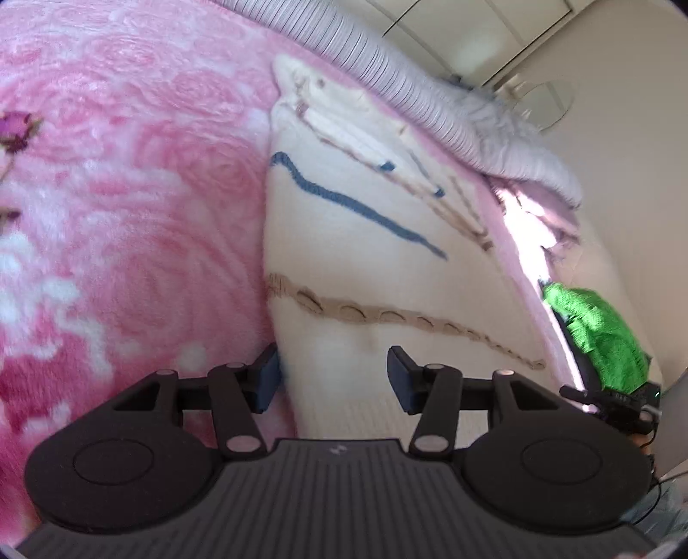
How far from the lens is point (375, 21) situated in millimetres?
1649

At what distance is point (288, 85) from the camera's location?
0.390 m

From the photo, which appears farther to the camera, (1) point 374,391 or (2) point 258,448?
(1) point 374,391

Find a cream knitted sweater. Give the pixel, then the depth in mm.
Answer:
(365,265), 247 mm

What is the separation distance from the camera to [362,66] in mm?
639

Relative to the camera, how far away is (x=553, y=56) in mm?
1581

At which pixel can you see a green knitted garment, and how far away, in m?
(603, 327), 0.658 m

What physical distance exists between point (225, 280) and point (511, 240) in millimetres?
857

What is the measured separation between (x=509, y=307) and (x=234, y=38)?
61.7 centimetres

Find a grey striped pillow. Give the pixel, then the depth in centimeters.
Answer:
[429, 107], 73.8 centimeters

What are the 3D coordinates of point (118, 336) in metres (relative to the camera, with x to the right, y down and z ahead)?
(-0.094, 0.027, 0.112)

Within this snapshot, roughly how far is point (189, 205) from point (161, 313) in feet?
0.249

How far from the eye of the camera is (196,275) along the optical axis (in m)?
0.158

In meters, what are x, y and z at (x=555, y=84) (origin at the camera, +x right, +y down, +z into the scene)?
(1.518, -1.316, 1.550)

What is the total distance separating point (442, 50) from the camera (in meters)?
1.823

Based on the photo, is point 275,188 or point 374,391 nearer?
point 374,391

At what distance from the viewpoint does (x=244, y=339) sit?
15.7 centimetres

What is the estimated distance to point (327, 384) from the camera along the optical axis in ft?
0.517

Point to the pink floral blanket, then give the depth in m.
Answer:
[128,215], 0.145 m

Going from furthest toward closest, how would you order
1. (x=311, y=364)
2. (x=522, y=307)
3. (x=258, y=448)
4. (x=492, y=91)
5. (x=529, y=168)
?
(x=492, y=91)
(x=529, y=168)
(x=522, y=307)
(x=311, y=364)
(x=258, y=448)
